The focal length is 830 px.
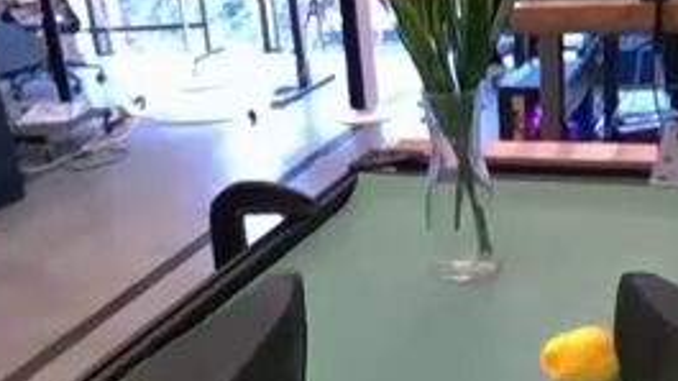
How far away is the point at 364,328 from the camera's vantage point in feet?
1.852

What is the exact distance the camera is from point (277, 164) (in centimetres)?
369.5

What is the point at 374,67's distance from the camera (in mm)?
3918

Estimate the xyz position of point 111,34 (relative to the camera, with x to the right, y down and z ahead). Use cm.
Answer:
(-138.7, -95.9, 512.9)

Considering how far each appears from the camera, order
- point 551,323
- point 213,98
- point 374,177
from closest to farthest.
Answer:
point 551,323 < point 374,177 < point 213,98

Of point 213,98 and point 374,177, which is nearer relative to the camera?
point 374,177

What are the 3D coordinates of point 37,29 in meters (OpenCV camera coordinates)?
(-1.682, -0.905, 4.699)

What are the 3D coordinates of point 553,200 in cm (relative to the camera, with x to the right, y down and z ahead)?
(19.4, 0.9, 73.9)

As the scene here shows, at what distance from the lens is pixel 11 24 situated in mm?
4567

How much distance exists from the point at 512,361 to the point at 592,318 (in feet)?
0.244

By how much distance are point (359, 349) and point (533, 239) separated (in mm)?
203

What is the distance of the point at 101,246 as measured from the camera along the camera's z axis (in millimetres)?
3040

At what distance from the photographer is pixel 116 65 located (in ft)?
16.900

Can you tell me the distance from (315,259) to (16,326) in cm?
209.5

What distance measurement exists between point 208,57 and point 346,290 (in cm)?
456.2

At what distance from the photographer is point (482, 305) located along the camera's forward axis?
0.572 meters

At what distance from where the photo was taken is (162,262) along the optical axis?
2.857m

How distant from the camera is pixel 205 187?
351.6cm

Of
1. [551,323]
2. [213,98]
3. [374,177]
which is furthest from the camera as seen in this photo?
[213,98]

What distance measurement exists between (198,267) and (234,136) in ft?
4.834

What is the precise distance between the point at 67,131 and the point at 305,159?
1.366 meters

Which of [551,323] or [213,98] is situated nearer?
[551,323]
